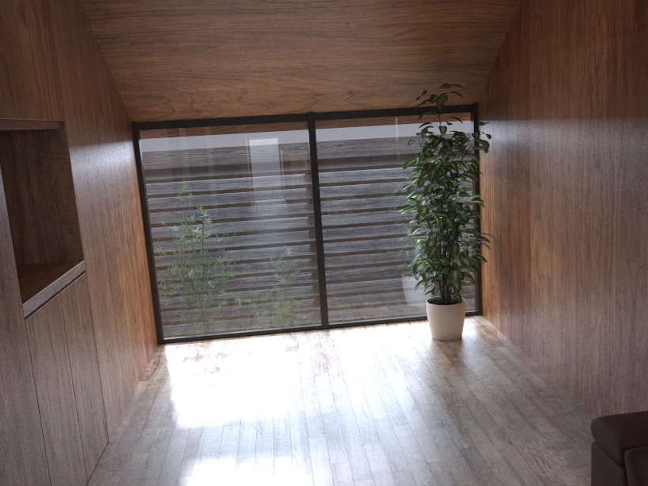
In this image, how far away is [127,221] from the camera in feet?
14.5

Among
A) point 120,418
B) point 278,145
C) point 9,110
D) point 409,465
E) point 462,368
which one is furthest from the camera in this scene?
point 278,145

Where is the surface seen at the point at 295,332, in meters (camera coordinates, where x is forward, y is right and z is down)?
(5.13, -0.21, 0.65)

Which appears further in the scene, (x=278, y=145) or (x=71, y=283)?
(x=278, y=145)

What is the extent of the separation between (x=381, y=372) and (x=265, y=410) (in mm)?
792

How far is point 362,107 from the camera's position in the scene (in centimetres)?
490

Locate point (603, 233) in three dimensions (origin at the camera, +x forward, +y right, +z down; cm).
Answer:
(316, 128, -4)

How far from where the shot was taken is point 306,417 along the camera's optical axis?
142 inches

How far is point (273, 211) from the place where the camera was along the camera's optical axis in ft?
16.5

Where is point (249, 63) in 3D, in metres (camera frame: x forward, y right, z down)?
(4.34, -0.45, -1.08)

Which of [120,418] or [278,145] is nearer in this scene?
[120,418]

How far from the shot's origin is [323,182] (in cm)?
501

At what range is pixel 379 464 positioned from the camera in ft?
10.0

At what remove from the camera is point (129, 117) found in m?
4.76

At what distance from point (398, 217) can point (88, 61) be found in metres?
2.32

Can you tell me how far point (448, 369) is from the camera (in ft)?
13.6

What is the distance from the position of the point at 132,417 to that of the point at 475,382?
188 centimetres

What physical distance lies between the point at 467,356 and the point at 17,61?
2947mm

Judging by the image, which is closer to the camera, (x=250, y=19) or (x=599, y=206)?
(x=599, y=206)

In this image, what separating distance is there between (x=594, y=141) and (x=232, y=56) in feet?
7.14

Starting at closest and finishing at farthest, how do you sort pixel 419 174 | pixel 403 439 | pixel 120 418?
pixel 403 439 → pixel 120 418 → pixel 419 174

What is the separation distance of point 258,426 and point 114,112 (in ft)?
6.82

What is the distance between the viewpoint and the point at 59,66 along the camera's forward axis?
3.26 meters
